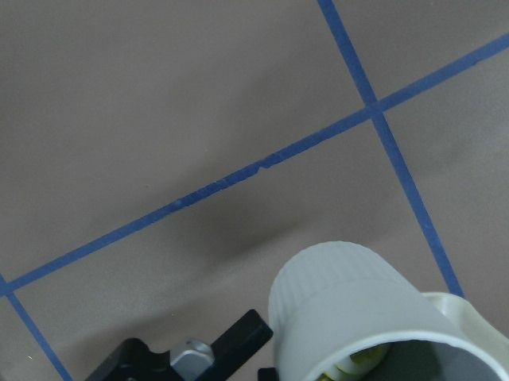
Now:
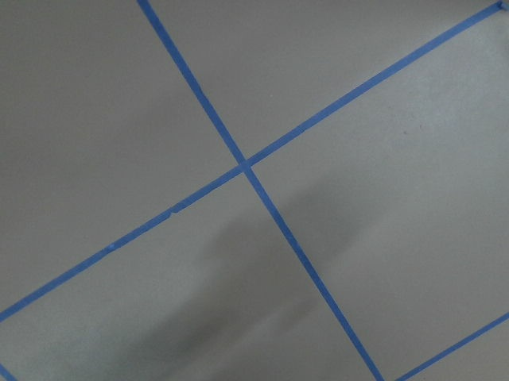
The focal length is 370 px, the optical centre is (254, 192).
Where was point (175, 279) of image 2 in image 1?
[253, 260]
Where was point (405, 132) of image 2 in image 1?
out of view
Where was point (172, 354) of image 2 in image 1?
hidden
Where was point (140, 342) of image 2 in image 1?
[198, 335]
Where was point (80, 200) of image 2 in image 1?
[146, 135]
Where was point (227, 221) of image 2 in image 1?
[336, 188]
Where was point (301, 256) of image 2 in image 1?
[440, 257]
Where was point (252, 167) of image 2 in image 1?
[384, 113]
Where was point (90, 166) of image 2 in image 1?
[162, 90]
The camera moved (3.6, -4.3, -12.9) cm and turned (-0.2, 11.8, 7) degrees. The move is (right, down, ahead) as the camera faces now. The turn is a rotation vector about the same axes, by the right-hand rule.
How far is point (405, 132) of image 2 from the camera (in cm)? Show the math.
Match in image 1: out of view, so can't triangulate
Depth ~ 45.0 cm
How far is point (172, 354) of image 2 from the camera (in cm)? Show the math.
Match in image 1: hidden, so can't triangulate
Depth ~ 48.3 cm
